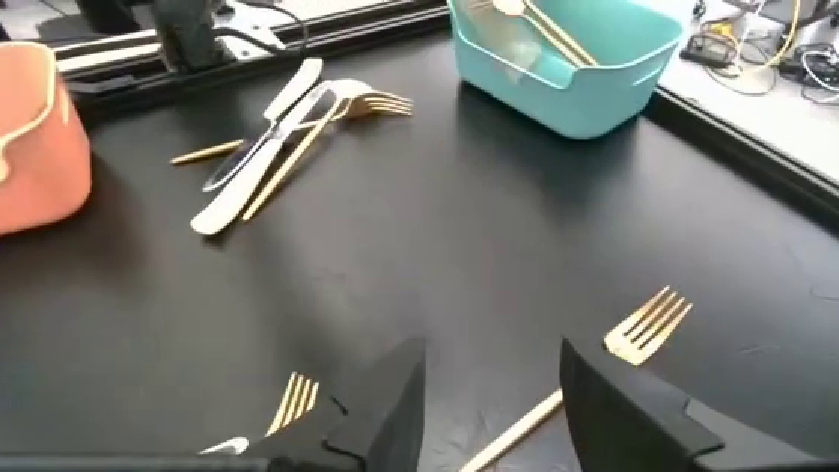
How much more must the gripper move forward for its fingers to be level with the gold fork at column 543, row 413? Around 13.5 centimetres forward.
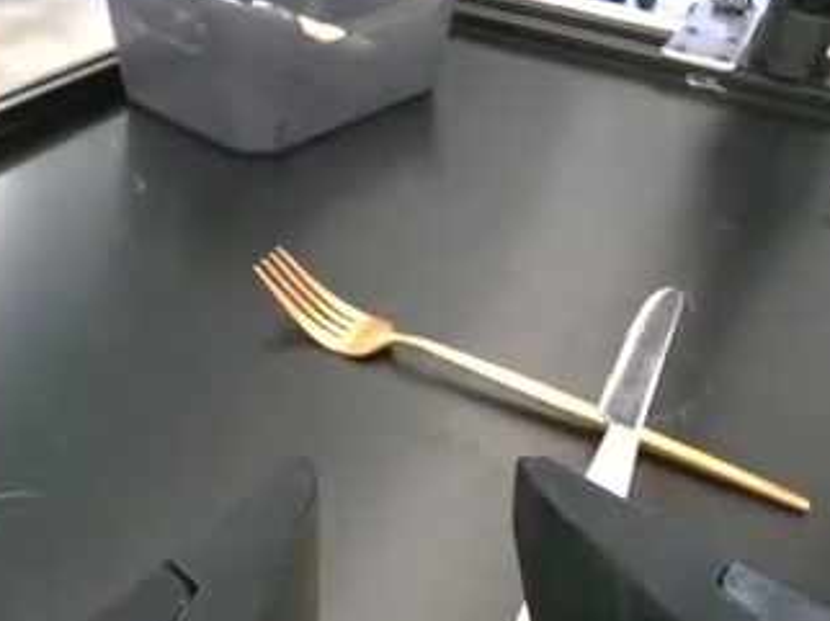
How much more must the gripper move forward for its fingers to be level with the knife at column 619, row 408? Around 19.0 centimetres forward.
